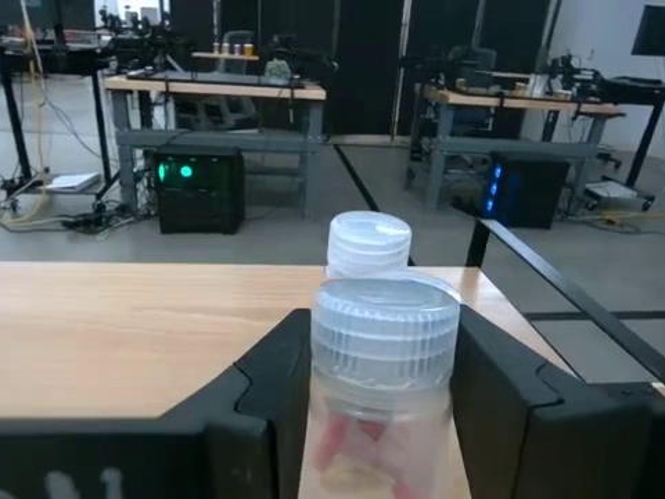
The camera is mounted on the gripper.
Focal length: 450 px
**camera distance: point <119, 133> less than the pale translucent bottle near <385, 363>? (Y/N)**
N

**Can you estimate how far the pale translucent bottle near <385, 363> is from point <119, 133>, in m? Digits only.**
2.98

**Tell me the distance between the camera and point <356, 441>. Answer in m. Digits only.**
0.10

**Depth reading at point <51, 406>, in m? Digits only.**
0.17

